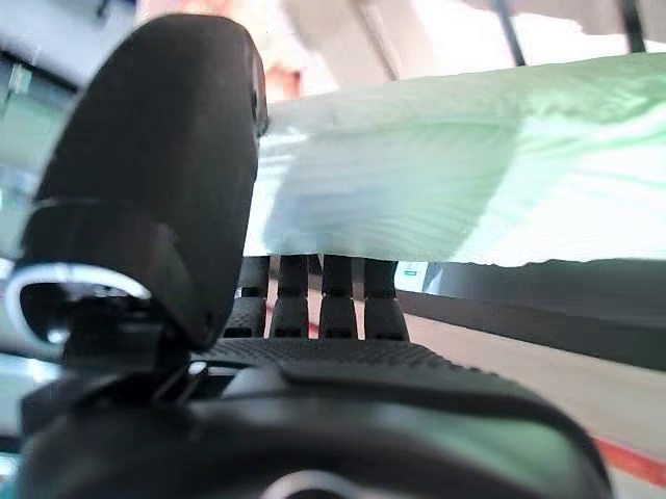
Question: What is the distance between the camera and the surface at (392, 59)? A rough figure will do.
Answer: approx. 0.30 m

Question: What is the distance between the camera and the surface at (367, 19)? A rough figure will do.
Answer: approx. 0.28 m

Question: What distance is there between the surface at (392, 59) and the surface at (367, 19)? A rough figure will do.
Answer: approx. 0.04 m

